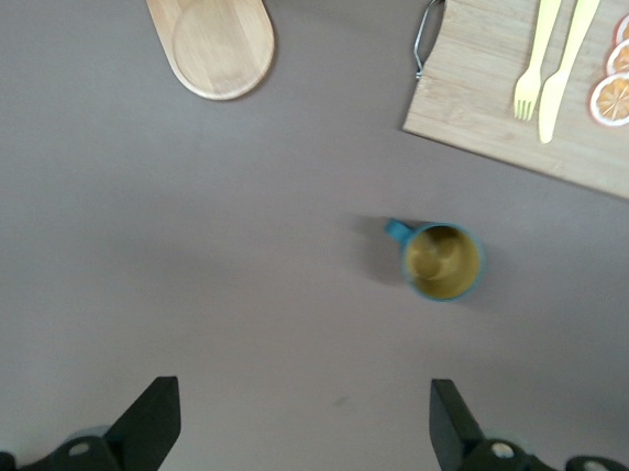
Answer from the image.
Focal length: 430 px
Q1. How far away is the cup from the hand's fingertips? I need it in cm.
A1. 40 cm

